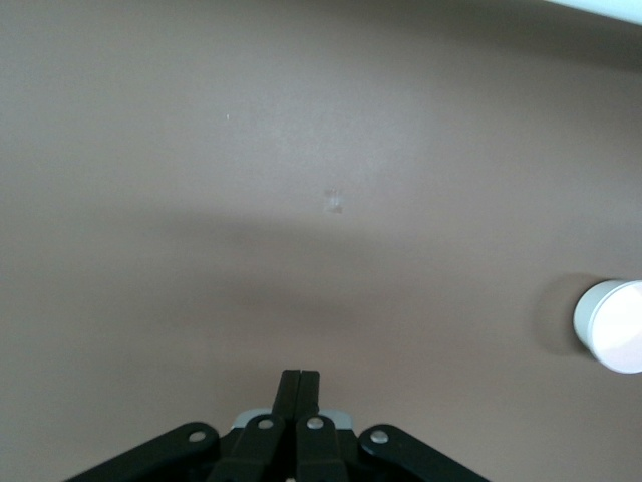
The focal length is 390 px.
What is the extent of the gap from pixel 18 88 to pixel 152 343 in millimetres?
336

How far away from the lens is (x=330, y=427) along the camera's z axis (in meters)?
0.114

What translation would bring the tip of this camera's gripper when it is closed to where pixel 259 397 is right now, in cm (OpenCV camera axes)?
(-7.7, 14.2, 35.8)

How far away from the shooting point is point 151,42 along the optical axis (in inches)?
17.29

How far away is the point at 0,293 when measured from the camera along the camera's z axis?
0.478 m

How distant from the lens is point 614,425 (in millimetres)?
563

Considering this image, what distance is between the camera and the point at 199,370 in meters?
0.511

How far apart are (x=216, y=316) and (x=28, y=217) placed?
25.4cm

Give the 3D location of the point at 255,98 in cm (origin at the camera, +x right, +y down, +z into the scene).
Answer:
(-8.1, -17.2, 45.7)

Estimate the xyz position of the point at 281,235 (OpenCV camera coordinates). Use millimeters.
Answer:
(-53, -12, 487)

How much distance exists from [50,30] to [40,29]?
0.010 meters

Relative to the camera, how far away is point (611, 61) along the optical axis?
1.551 ft

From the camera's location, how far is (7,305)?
1.579 feet

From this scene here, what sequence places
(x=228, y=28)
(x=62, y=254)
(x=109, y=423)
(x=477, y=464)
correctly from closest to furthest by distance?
(x=228, y=28)
(x=62, y=254)
(x=109, y=423)
(x=477, y=464)

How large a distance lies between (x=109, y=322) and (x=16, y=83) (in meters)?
0.297

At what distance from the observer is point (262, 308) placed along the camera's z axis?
501 millimetres

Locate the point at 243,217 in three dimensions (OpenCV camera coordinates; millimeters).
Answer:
(-100, -34, 481)

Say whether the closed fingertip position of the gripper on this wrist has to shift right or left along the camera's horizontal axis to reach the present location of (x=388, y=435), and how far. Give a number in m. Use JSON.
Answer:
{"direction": "right", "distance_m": 0.028}

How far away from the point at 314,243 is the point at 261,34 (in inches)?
9.91

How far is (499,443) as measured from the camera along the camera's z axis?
1.826 feet

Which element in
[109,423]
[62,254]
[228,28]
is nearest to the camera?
[228,28]

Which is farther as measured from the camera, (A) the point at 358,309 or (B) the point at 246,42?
(A) the point at 358,309

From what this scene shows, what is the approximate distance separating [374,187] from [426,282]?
5.61 inches

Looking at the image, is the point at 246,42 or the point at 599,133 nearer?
the point at 246,42

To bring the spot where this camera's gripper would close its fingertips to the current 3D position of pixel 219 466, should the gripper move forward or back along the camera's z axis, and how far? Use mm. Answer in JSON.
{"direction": "back", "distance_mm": 69}

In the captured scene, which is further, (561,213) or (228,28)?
(561,213)

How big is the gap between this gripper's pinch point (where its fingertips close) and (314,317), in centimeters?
34.5
